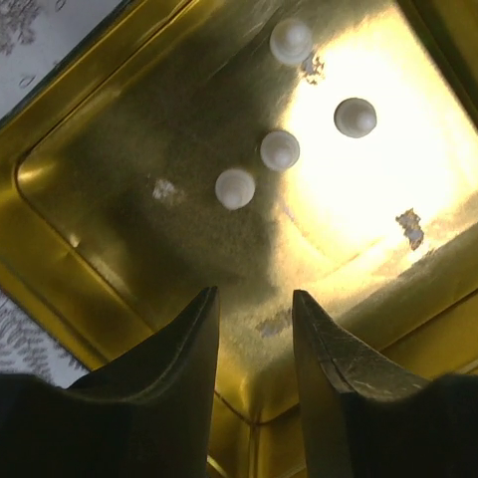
The separation between the fingertips and the gold tin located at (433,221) measures nine centimetres.
